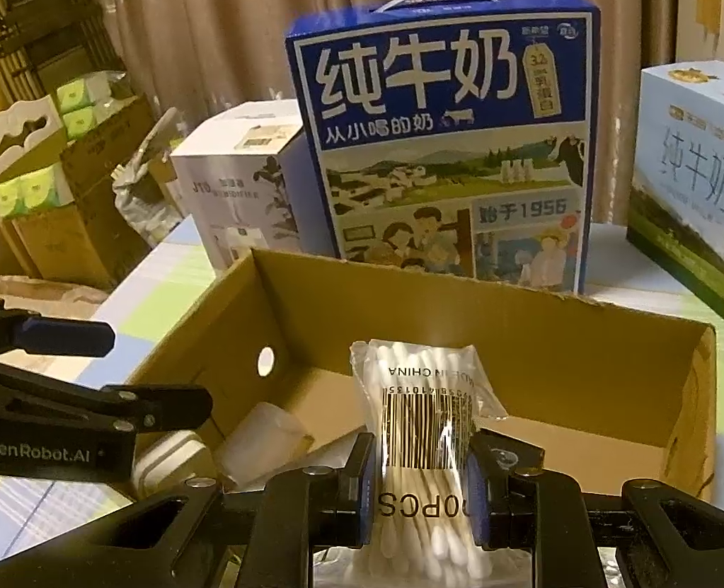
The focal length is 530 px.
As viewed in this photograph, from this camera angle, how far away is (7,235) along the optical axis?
4.085 feet

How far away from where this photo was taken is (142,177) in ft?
3.748

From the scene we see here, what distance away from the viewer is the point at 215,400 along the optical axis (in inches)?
15.11

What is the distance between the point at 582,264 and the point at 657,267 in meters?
0.117

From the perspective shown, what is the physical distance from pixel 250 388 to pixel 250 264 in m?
0.101

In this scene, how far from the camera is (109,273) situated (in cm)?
120.0

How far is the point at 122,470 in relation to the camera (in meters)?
0.149

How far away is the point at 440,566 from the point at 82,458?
106 mm

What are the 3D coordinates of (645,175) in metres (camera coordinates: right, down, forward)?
(0.280, -0.123, 0.468)

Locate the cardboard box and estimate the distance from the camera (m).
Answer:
[691, 399], 0.252 m

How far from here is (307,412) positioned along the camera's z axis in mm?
432

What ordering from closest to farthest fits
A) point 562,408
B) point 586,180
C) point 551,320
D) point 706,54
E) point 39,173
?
point 551,320 < point 562,408 < point 586,180 < point 706,54 < point 39,173

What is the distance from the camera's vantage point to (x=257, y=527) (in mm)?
74

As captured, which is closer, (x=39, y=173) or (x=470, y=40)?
(x=470, y=40)

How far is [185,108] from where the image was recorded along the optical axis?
5.530 ft

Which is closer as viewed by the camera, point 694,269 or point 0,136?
point 694,269

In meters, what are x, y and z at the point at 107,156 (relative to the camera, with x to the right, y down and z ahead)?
(-0.630, -0.338, 1.165)

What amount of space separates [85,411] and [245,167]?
1.072 ft
